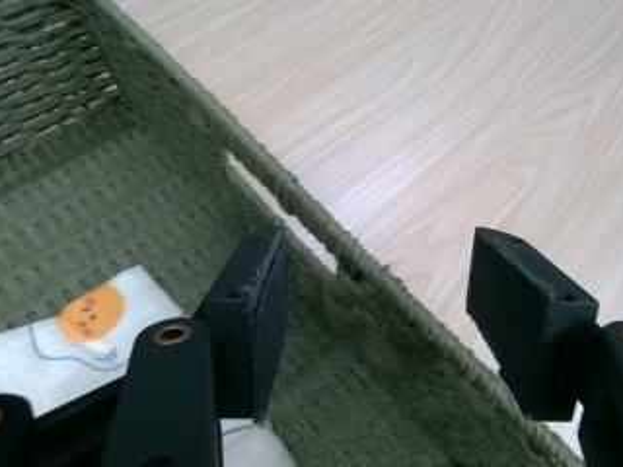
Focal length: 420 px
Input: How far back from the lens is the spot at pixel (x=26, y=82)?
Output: 10.8 inches
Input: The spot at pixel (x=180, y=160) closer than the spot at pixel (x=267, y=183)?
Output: no
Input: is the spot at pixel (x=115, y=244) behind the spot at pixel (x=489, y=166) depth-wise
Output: no
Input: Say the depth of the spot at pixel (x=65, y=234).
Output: 10.8 inches
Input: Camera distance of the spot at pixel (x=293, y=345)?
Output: 9.6 inches
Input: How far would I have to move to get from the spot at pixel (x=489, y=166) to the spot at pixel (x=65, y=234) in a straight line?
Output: 11.7 inches
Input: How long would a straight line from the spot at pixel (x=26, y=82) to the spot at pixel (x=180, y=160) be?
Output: 3.9 inches
